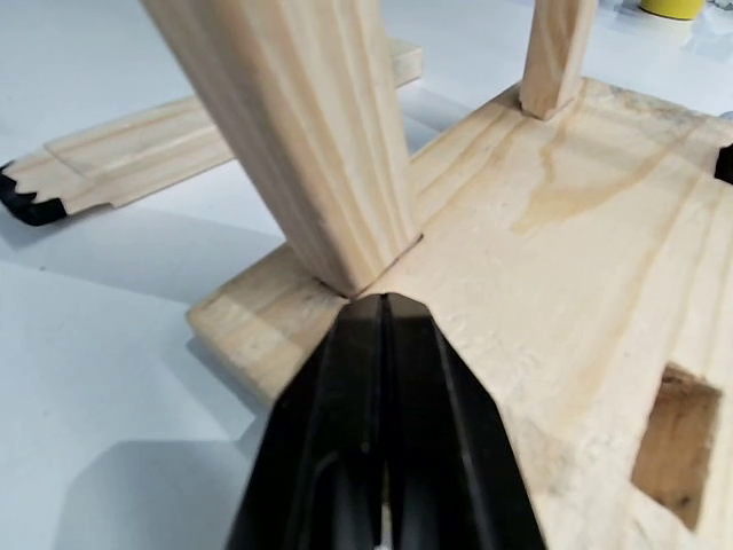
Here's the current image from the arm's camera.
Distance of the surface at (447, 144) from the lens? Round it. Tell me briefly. 0.15 m or so.
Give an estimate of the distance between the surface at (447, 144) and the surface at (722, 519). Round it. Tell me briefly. About 0.15 m, straight-line.
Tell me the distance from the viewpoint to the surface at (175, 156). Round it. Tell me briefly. Close to 0.16 m.
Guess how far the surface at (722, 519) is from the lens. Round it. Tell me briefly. 0.07 m, roughly.
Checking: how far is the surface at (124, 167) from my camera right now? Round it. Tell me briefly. Looks like 0.15 m.
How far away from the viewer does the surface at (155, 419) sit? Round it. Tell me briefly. Estimated at 0.10 m.
